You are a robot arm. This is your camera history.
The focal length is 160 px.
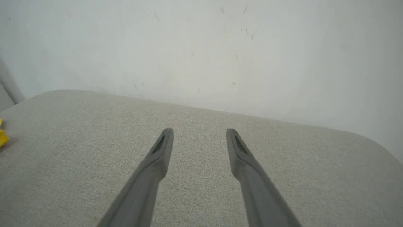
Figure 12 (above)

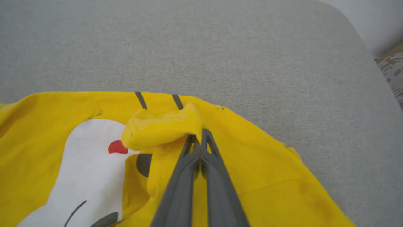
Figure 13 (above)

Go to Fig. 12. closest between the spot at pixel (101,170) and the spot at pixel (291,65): The spot at pixel (101,170).
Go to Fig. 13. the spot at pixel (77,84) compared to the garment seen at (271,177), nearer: The garment seen at (271,177).
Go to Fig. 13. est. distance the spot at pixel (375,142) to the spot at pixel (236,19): 10.9 in.
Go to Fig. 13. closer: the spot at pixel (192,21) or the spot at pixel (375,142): The spot at pixel (375,142).
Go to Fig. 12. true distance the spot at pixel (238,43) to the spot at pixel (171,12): 8.6 in.
